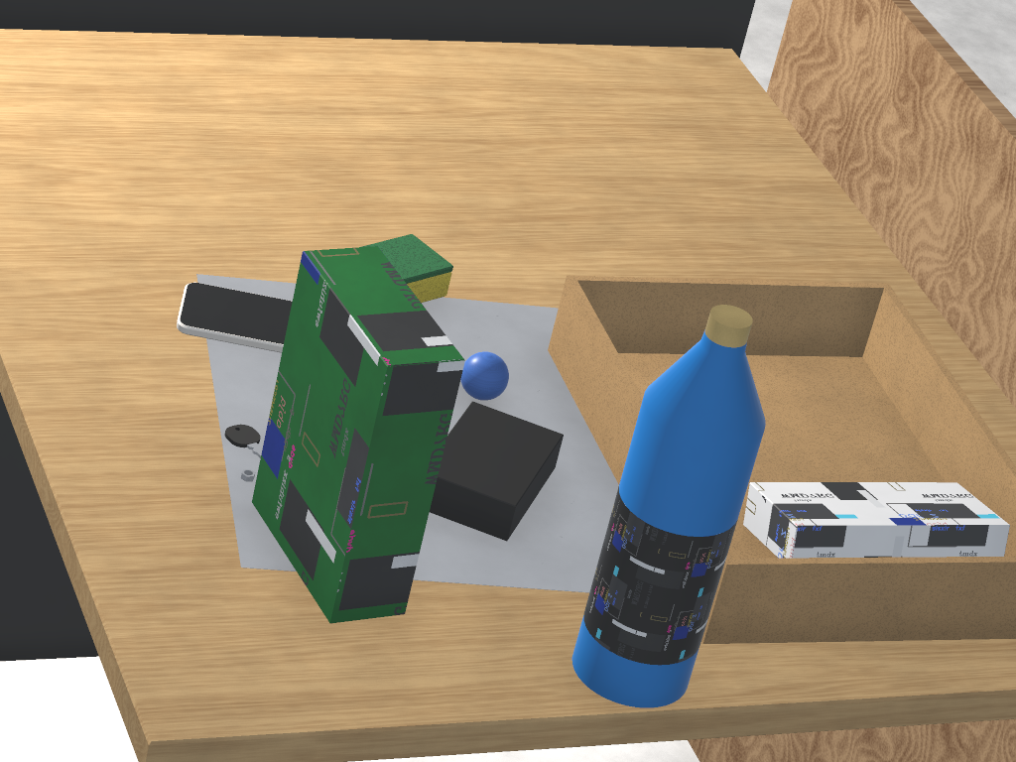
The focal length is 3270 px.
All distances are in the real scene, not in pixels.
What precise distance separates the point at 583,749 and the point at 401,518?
1.260 m

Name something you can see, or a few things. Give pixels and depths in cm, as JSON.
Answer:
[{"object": "bottle", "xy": [673, 521], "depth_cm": 228.9}, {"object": "key", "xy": [244, 438], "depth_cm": 255.7}]

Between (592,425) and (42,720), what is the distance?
38.68 inches

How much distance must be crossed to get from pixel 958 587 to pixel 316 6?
0.987 meters

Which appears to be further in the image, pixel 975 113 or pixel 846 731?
pixel 846 731

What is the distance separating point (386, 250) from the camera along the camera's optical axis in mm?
2791

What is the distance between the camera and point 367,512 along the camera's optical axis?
233.5 cm

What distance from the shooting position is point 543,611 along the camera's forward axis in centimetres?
245.2

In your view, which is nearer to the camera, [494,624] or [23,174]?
[494,624]

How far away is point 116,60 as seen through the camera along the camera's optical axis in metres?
3.048

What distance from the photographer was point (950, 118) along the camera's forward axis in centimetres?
307.5

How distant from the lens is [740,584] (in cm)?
243.5

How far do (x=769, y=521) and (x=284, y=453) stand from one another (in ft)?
1.294

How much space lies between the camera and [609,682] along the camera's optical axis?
2.369m

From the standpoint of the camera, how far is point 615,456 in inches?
103.36

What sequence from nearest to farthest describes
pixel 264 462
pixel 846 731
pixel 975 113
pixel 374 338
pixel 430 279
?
pixel 374 338, pixel 264 462, pixel 430 279, pixel 975 113, pixel 846 731

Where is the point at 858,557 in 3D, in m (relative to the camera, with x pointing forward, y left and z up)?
(2.535, -0.272, -0.137)

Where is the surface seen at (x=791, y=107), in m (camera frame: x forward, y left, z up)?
(3.369, -0.292, 0.282)
